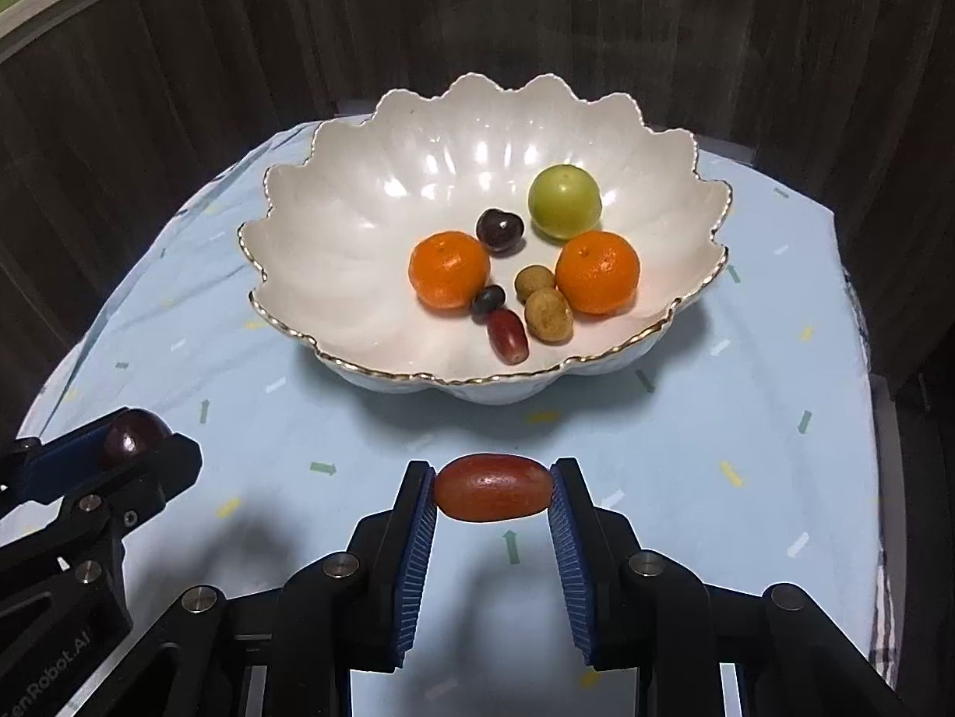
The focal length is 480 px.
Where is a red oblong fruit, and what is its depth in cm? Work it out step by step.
Position in the image: (485, 485)
Edge pixels: (493, 453), (493, 520)
Apparent size = 520 − 453 = 67 px
Physical size ≈ 1.7 cm
Distance = focal length × physical size / apparent size = 480 × 1.7 / 67 = 12.2 cm
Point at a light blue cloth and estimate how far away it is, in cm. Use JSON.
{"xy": [737, 460], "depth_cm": 21.1}
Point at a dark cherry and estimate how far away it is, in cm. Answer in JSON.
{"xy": [498, 231], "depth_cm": 29.1}
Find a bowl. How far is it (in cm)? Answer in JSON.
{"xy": [421, 168], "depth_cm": 35.1}
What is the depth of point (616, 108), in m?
0.31
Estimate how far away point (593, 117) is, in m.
0.33
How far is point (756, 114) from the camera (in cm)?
44.5
